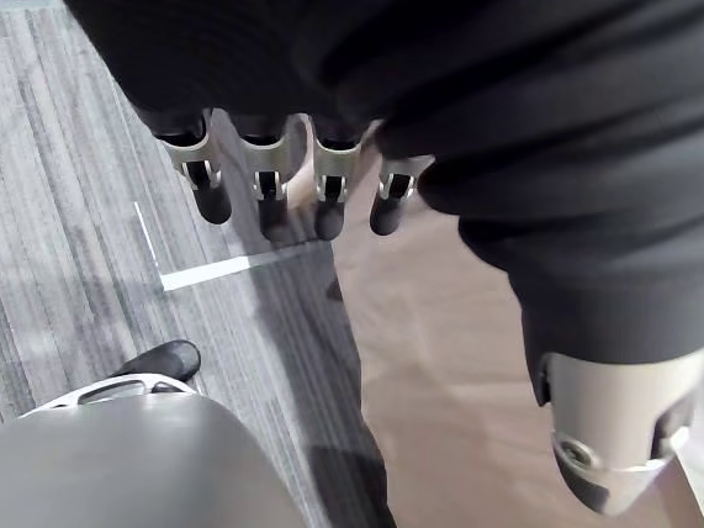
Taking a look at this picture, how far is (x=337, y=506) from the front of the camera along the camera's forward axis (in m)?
0.553

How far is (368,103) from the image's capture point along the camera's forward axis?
63mm

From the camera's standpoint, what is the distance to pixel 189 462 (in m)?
0.146

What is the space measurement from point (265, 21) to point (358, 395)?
59.7 centimetres

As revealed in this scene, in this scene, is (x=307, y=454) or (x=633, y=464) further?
(x=307, y=454)

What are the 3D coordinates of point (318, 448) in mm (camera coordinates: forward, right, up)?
(563, -52, -286)

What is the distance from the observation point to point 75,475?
129 mm

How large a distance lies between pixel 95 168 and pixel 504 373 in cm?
60.6

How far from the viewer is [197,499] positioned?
0.417ft

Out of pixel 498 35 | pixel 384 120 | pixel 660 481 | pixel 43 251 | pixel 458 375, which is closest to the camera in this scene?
pixel 498 35

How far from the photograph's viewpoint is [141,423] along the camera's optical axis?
0.488 feet

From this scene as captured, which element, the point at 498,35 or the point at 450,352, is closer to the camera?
the point at 498,35

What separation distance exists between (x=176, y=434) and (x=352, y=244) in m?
0.369

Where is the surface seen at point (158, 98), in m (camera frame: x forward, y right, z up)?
(0.083, -0.042, 0.036)

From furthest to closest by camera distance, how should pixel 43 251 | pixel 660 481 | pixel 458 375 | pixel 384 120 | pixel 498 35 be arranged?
pixel 43 251, pixel 458 375, pixel 660 481, pixel 384 120, pixel 498 35

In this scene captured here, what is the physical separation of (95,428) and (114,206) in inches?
18.59

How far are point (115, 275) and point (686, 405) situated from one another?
61.2 centimetres

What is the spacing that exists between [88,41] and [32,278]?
1.229 feet

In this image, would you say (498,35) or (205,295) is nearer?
(498,35)

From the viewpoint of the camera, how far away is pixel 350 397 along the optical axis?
594 millimetres

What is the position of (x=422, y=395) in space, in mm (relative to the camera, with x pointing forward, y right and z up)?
(419, 80, -151)

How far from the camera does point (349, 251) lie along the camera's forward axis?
492 millimetres

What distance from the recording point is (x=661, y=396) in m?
0.064
